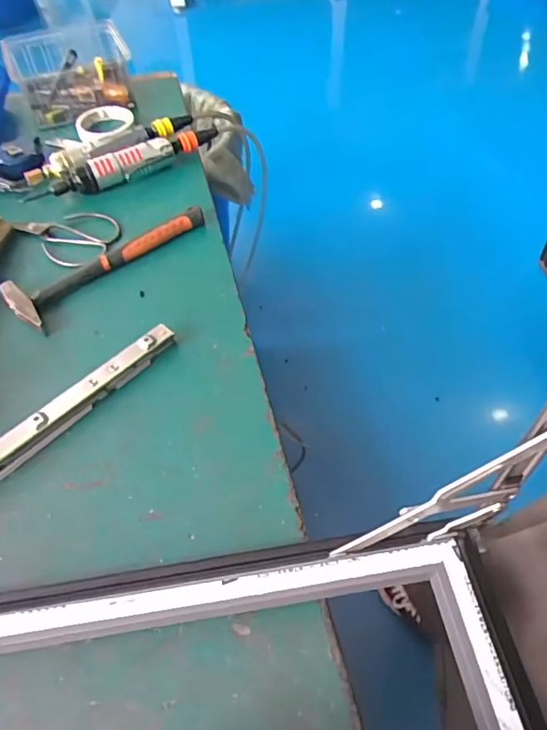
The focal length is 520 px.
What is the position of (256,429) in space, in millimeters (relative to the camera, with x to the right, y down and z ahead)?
(-16, 61, 487)

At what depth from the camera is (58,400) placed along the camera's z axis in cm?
48.8

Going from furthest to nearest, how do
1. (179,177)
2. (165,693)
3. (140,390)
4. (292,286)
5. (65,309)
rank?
(292,286)
(179,177)
(65,309)
(140,390)
(165,693)

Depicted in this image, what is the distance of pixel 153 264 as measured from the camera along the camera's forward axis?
0.622m

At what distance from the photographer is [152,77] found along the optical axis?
0.920 m

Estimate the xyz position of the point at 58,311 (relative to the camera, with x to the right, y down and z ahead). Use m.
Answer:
(-0.242, -0.060, 0.582)

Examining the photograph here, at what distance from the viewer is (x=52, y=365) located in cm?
54.7

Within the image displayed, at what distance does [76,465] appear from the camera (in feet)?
1.548

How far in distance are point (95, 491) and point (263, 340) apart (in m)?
1.242

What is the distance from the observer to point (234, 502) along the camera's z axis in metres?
0.442

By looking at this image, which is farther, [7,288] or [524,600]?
[7,288]

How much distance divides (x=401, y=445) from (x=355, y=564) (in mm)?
1683

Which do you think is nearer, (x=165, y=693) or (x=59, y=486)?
(x=165, y=693)

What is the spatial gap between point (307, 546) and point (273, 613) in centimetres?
5.5

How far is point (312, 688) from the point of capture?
1.166 ft

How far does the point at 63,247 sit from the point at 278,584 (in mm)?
495

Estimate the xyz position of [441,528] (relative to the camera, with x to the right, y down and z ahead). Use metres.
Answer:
(0.126, 0.123, 0.390)

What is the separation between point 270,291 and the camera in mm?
1779

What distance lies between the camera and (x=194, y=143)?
2.480ft

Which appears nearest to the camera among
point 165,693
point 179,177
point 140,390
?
point 165,693

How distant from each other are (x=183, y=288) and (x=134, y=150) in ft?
0.821

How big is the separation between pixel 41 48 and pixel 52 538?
83.8 centimetres
